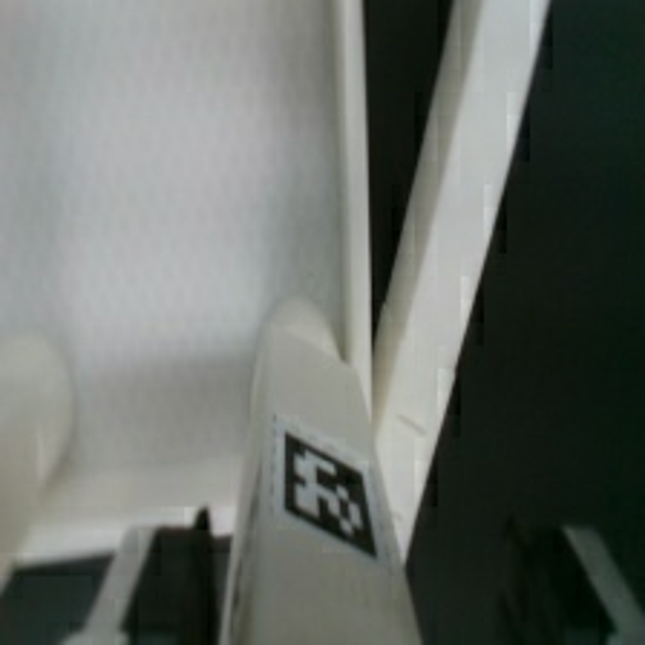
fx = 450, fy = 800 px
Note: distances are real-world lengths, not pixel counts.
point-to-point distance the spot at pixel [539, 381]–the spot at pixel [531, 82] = 7.1 cm
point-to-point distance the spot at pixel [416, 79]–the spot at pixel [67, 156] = 12.8 cm
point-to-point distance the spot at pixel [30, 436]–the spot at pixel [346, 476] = 11.6 cm
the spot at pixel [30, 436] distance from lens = 15.5 cm
